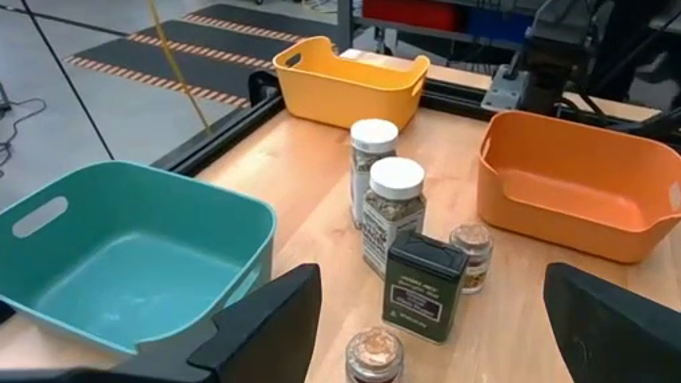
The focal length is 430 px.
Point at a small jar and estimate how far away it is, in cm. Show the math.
Position in the image: (375, 347)
Edge pixels: (345, 370), (403, 370)
Size in pixels = 403 − 345 = 58 px
Real size ≈ 3.8 cm
Distance from the camera = focal length × real size / size in pixels = 430 × 3.8 / 58 = 28.2 cm
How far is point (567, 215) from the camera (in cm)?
42.3
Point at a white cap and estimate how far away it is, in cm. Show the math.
Position in the image: (395, 172)
Edge pixels: (371, 178), (423, 178)
Size in pixels = 423 − 371 = 52 px
Real size ≈ 4.4 cm
Distance from the camera = focal length × real size / size in pixels = 430 × 4.4 / 52 = 36.4 cm
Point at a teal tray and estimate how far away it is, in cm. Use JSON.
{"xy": [123, 254], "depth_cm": 40.7}
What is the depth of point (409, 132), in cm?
62.1
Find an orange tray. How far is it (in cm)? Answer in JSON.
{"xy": [585, 186], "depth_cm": 53.3}
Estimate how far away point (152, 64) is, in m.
2.797
